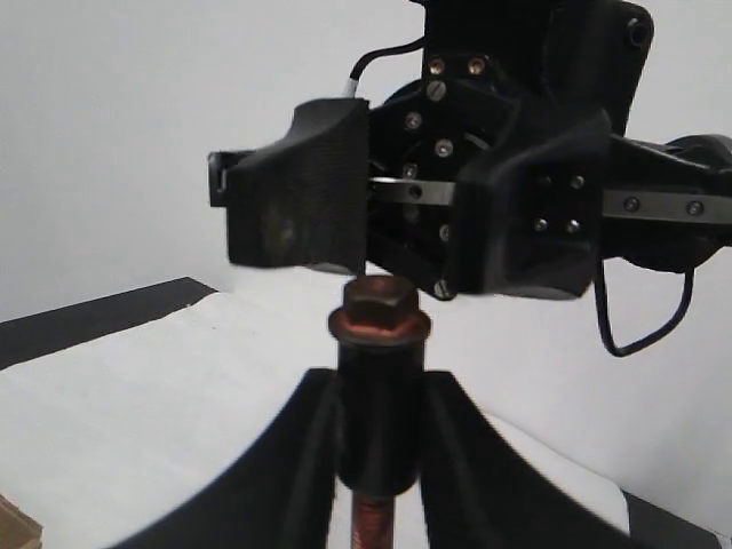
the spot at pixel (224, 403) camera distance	0.575 m
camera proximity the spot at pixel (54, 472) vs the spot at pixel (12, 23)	the spot at pixel (54, 472)
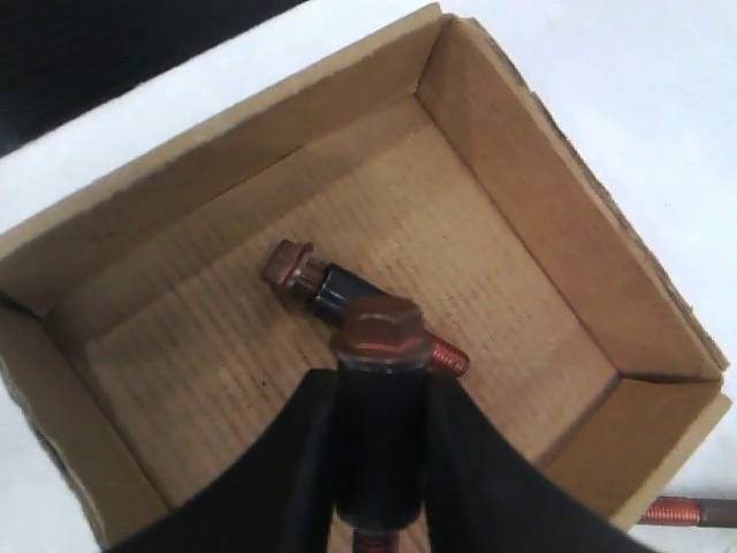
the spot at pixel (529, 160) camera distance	0.194 m
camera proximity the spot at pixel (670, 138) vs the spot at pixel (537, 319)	the spot at pixel (537, 319)
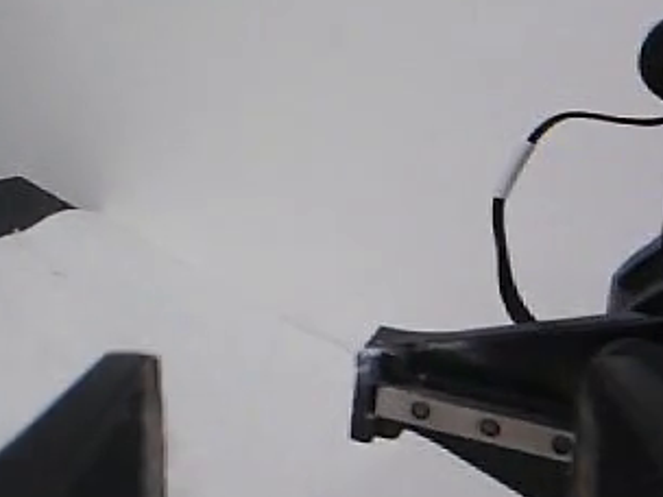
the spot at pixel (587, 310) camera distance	0.782 m
